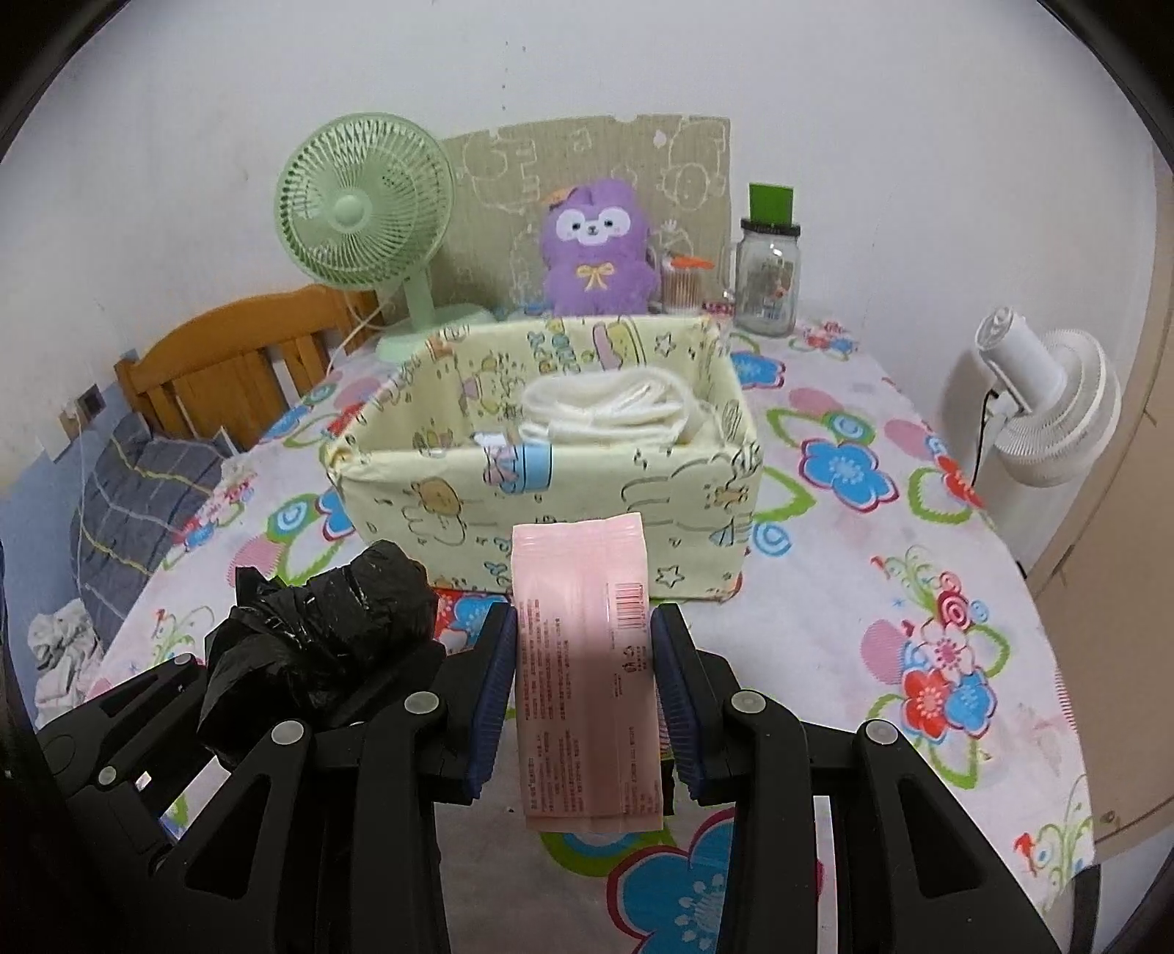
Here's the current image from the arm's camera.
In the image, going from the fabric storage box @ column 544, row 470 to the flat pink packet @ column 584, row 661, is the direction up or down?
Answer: down
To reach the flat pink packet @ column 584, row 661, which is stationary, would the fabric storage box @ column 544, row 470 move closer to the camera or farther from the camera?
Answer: closer
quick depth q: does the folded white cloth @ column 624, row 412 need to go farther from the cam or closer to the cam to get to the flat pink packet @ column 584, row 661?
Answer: closer
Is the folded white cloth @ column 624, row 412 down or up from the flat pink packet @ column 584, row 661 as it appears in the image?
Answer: up
